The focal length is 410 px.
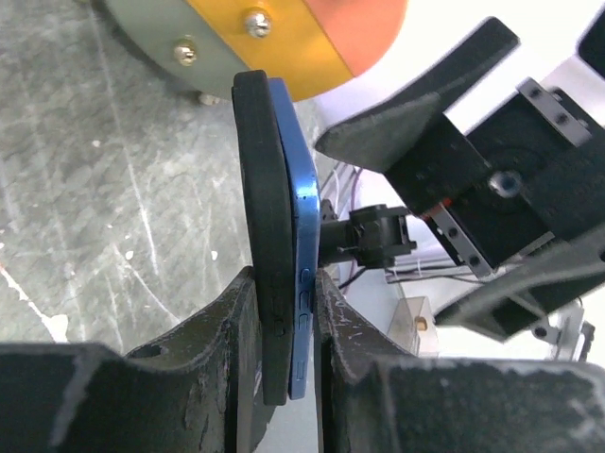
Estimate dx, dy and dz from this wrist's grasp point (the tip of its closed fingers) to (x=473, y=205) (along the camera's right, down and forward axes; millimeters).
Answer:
(104, -31, 86)

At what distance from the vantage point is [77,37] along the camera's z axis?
33.6 cm

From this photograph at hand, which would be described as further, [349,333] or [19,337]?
[19,337]

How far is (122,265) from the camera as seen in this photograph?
0.33 metres

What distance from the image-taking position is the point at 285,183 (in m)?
0.12

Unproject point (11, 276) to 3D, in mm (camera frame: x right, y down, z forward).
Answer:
(-186, 32, 261)

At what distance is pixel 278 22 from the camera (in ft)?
1.09

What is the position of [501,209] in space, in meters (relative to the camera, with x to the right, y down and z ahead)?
(0.111, -0.009, 0.225)

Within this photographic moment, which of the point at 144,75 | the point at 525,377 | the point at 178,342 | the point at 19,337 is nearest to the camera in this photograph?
the point at 525,377

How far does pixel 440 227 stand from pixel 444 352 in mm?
1172

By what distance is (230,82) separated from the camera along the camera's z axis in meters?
0.40

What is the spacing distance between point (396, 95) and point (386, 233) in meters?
0.36

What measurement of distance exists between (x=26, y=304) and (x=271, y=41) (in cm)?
27.3

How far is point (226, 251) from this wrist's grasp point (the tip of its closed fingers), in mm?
317

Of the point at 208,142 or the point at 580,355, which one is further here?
the point at 580,355

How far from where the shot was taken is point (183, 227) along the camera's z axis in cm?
40.3

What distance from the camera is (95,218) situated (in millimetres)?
320

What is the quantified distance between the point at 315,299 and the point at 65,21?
33.7cm

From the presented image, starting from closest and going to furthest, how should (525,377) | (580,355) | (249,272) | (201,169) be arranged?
1. (525,377)
2. (249,272)
3. (201,169)
4. (580,355)

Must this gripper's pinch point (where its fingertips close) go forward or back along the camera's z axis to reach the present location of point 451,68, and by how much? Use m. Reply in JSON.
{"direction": "forward", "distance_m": 0.061}

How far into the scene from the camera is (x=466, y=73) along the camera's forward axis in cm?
20.8

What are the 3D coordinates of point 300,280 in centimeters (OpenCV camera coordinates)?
(-0.1, 1.8, 13.3)

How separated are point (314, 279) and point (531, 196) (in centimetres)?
13.7

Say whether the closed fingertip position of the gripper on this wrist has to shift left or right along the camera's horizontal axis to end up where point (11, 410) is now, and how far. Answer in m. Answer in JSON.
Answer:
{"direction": "left", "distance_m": 0.018}

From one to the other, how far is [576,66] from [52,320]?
0.36 metres

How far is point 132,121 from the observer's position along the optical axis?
0.37m

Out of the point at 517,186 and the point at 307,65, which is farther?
the point at 307,65
